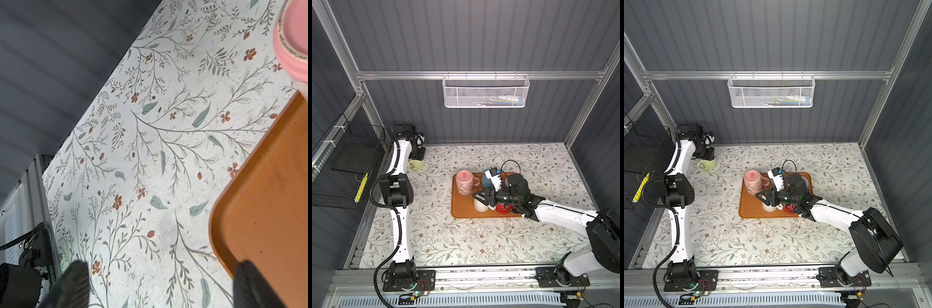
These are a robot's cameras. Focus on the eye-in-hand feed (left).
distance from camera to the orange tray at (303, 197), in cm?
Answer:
Its depth is about 24.5cm.
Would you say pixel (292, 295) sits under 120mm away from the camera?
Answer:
No
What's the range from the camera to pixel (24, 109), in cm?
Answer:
About 63.0cm.
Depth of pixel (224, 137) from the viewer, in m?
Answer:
Pixel (224, 137) sits about 0.327m away.
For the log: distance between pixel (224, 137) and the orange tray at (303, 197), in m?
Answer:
Somewhere around 0.106m.
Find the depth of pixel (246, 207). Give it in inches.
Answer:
Maybe 10.9in.
